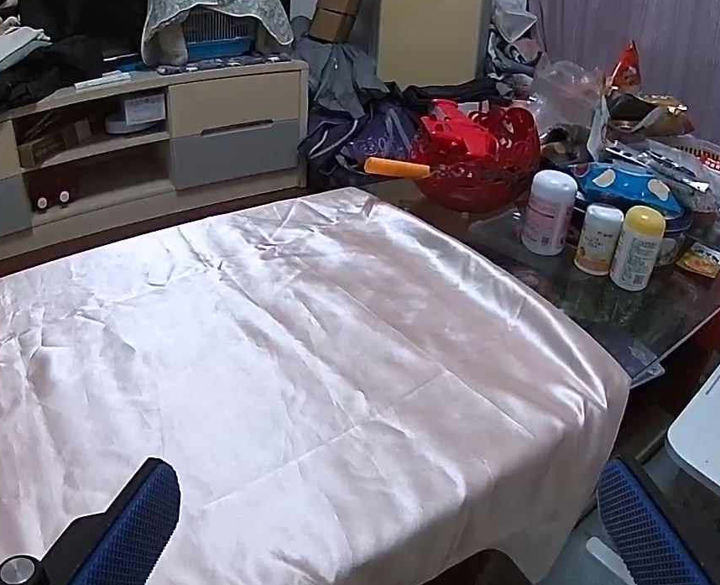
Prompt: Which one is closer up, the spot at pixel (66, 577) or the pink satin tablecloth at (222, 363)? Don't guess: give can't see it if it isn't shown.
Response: The spot at pixel (66, 577).

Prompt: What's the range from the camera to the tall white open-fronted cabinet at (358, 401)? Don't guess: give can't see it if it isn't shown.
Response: can't see it

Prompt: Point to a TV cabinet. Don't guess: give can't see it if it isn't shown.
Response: (97, 144)

